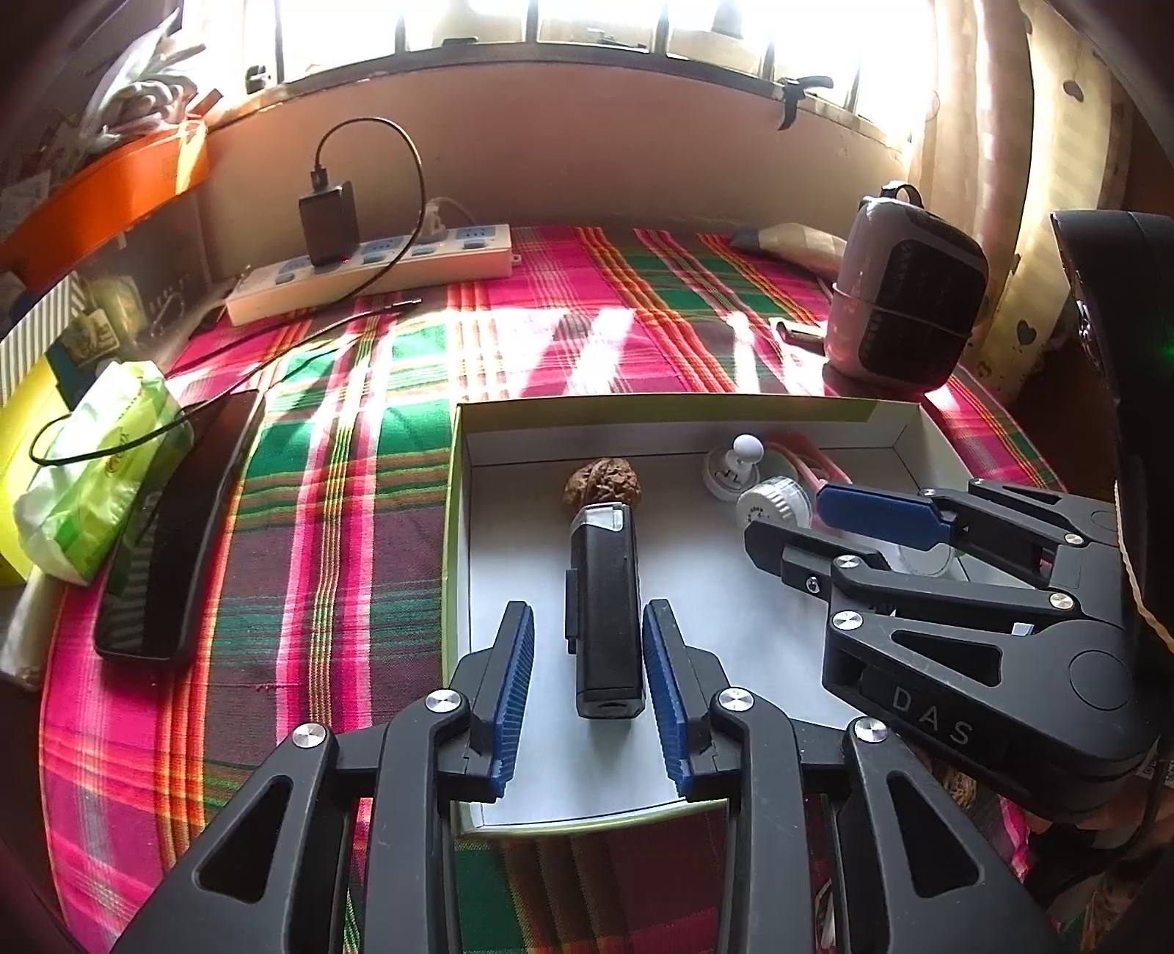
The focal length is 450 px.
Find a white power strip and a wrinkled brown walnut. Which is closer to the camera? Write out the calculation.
White power strip: at (470, 253), depth ~ 30.4 cm
Wrinkled brown walnut: at (605, 481), depth ~ 16.2 cm
Comparison: 16.2 < 30.4
Answer: wrinkled brown walnut
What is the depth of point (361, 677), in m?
0.133
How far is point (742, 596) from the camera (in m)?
0.163
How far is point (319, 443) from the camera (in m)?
0.199
